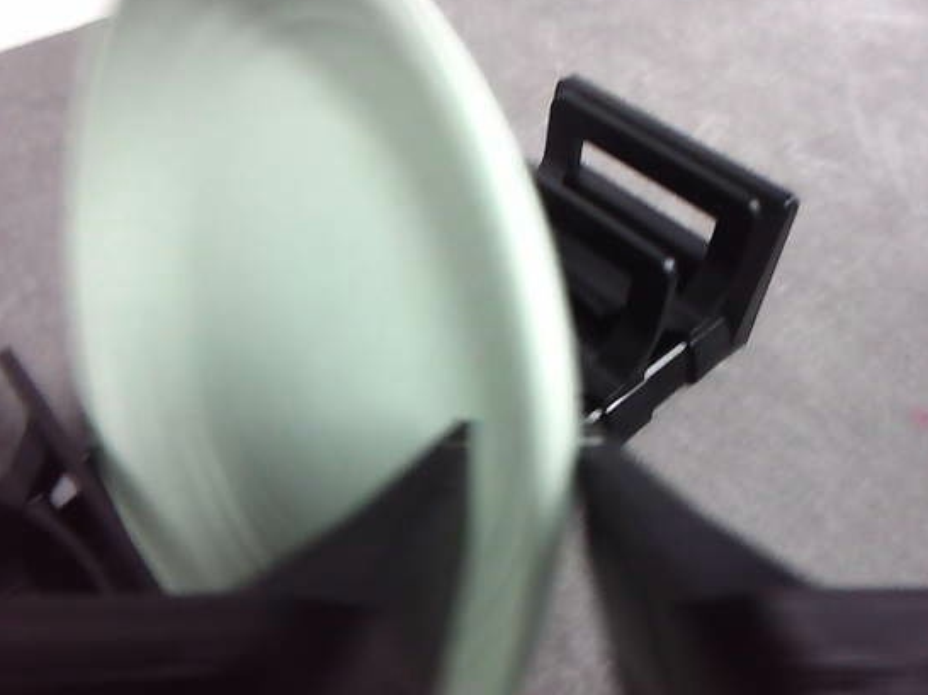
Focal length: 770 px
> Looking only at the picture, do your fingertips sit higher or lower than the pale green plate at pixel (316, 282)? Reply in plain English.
In the picture, the fingertips appear lower than the pale green plate at pixel (316, 282).
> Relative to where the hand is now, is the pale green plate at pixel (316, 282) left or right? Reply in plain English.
Relative to the gripper, the pale green plate at pixel (316, 282) is on the left.
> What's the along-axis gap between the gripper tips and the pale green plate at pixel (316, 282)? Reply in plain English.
The forward distance from the fingertips along the gripper's axis to the pale green plate at pixel (316, 282) is 0.038 metres.
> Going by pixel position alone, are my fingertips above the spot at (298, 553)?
Yes.
